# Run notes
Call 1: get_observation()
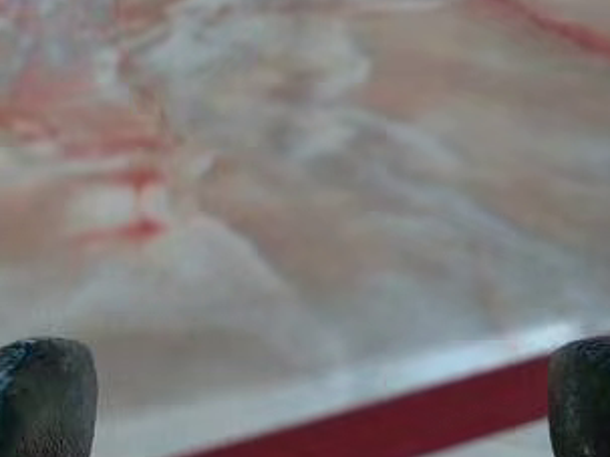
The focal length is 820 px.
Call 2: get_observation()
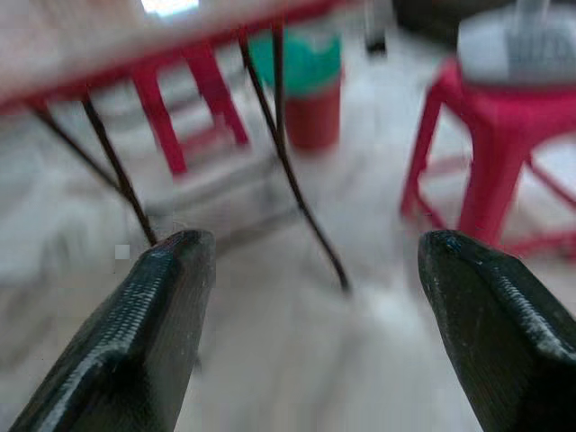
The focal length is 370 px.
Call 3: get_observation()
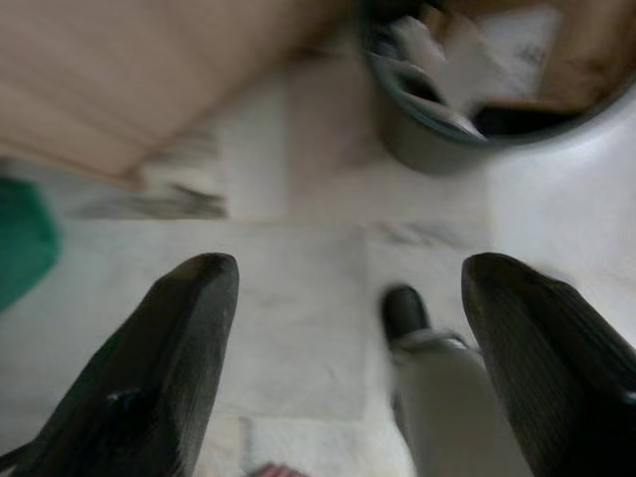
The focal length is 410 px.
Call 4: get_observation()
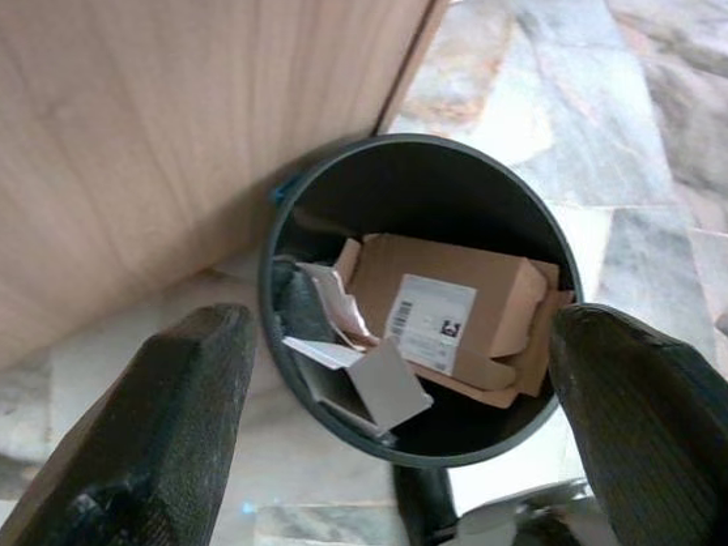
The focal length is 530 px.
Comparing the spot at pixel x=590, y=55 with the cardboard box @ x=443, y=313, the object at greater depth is the spot at pixel x=590, y=55.
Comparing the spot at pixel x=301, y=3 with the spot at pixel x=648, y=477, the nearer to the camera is the spot at pixel x=648, y=477.
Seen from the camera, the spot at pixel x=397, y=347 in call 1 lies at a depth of fifteen centimetres.
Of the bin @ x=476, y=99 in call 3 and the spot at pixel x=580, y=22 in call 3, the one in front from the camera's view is the bin @ x=476, y=99 in call 3.
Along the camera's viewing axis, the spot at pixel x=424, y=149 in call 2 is ninety-two centimetres out.
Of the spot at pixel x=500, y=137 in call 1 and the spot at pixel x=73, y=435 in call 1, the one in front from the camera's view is the spot at pixel x=73, y=435 in call 1.
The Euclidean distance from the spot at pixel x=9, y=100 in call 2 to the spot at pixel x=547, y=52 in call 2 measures eighty-one centimetres.
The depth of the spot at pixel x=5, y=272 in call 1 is seventeen centimetres.
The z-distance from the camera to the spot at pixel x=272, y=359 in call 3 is sixty-four centimetres.
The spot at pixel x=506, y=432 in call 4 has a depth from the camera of forty-three centimetres.
